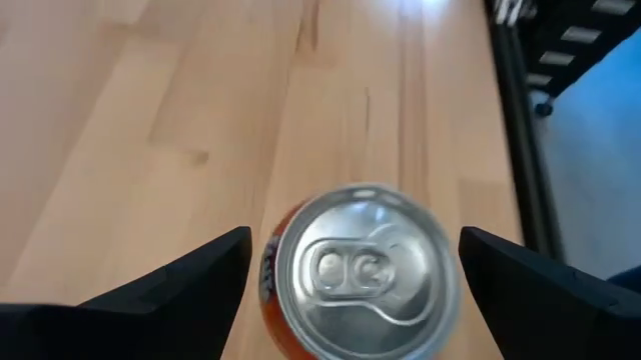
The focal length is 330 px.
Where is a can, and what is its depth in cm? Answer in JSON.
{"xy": [359, 278], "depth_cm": 9.2}
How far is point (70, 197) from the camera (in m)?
0.213
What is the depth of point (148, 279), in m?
0.068
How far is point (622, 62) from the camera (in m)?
1.514
